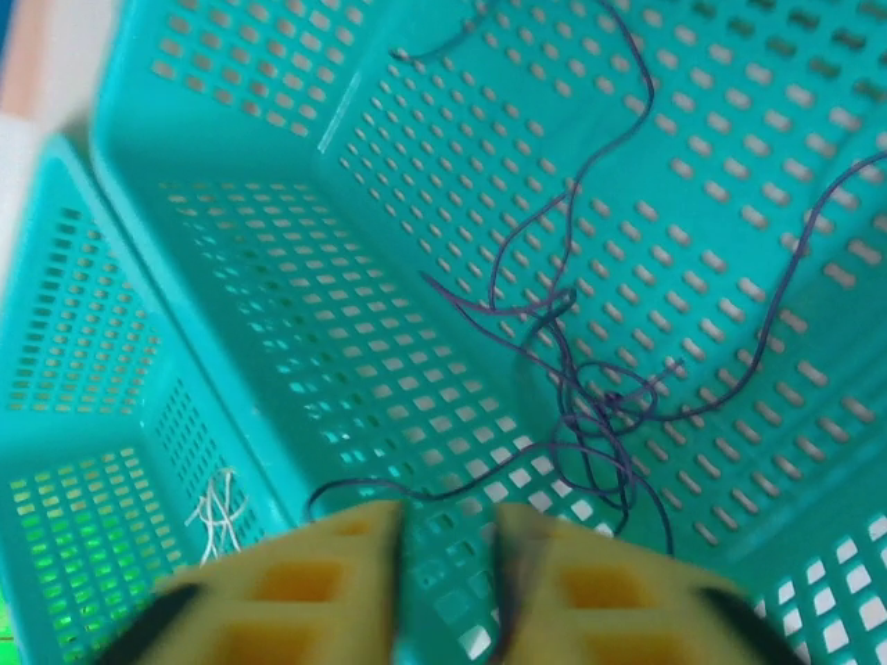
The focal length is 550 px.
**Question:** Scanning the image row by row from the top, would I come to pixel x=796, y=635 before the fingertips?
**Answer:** No.

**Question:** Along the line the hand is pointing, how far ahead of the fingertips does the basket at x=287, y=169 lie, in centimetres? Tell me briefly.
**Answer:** Along the tool axis, the basket at x=287, y=169 sits beyond the tool tip by 22.9 centimetres.

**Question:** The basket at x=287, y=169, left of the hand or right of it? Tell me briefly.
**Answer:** Relative to the gripper, the basket at x=287, y=169 is on the left.

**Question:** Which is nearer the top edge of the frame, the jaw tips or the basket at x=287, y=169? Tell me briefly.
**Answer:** The basket at x=287, y=169 is closer to the top edge than the jaw tips.

